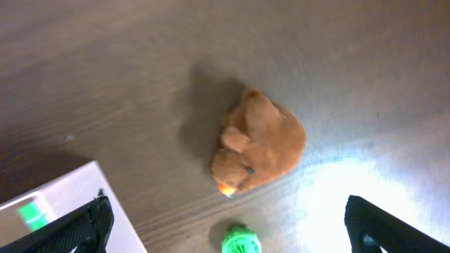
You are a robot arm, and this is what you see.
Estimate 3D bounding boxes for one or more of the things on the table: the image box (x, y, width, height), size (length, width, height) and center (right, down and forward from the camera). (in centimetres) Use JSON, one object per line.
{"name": "brown plush toy", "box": [211, 89, 96, 107], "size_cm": [11.4, 8.3, 7.9], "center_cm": [2.9, 2.7, 26.2]}

